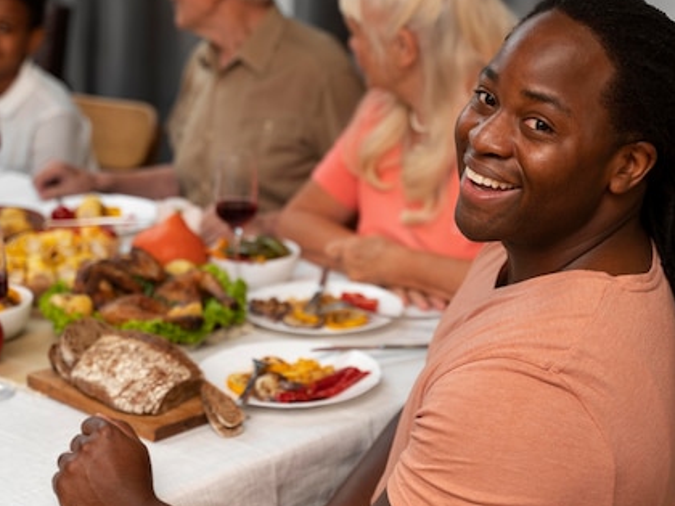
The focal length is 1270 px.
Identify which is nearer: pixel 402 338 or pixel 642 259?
pixel 642 259

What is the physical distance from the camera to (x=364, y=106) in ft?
9.16

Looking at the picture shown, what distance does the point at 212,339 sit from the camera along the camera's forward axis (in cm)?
204

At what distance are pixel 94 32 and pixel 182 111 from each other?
1.80m

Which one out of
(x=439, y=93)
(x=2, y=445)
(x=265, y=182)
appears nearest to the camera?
(x=2, y=445)

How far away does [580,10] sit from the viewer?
1.32 m

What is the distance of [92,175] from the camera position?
326 centimetres

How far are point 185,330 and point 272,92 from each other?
1.47 metres

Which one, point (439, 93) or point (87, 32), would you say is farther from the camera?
point (87, 32)

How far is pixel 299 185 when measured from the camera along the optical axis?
3.34m

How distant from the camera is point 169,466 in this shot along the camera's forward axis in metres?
1.57

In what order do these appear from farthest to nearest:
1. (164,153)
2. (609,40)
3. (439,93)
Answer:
(164,153) > (439,93) > (609,40)

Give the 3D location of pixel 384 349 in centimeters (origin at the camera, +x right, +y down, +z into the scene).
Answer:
(7, 15, 200)

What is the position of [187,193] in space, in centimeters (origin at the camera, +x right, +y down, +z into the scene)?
(-42, -17, 353)

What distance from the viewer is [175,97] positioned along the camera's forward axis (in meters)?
5.12

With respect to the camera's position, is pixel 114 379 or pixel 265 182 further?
pixel 265 182

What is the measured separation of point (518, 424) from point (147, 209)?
5.65 feet

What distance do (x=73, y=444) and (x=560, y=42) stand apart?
2.42ft

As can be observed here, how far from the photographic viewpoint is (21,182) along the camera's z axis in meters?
3.18

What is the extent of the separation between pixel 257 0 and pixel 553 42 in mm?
2182

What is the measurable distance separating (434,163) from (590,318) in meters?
1.26

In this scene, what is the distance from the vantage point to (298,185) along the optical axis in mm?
3336

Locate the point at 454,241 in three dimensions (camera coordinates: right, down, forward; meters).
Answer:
(0.23, -0.02, 2.53)
